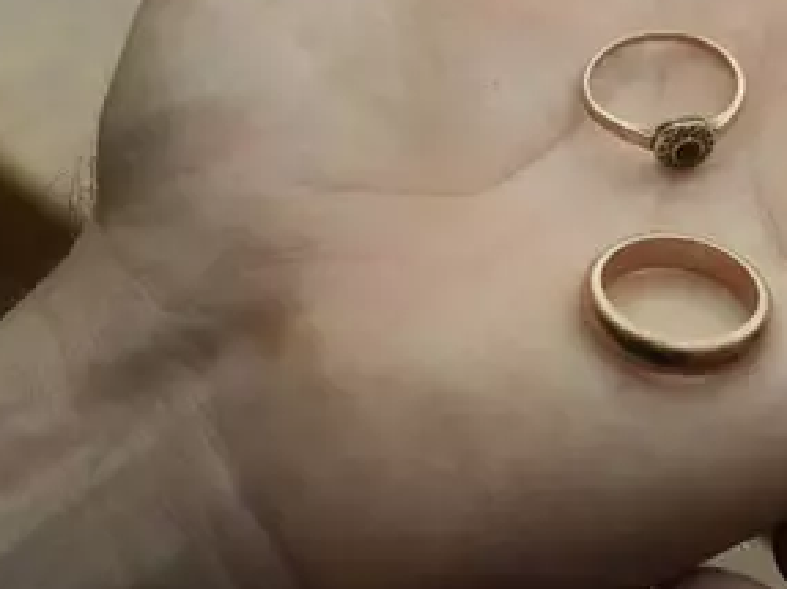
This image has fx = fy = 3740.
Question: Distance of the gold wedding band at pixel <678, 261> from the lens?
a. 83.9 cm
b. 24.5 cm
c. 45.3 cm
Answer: c

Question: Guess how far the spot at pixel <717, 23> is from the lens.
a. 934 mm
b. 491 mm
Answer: b

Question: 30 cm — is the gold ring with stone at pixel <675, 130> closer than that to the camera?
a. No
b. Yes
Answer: a

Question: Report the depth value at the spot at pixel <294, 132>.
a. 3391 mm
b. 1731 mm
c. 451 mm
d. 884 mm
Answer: c

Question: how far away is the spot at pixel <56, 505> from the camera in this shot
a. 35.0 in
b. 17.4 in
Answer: b

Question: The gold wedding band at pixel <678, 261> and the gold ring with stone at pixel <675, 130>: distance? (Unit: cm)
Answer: 1.7 cm

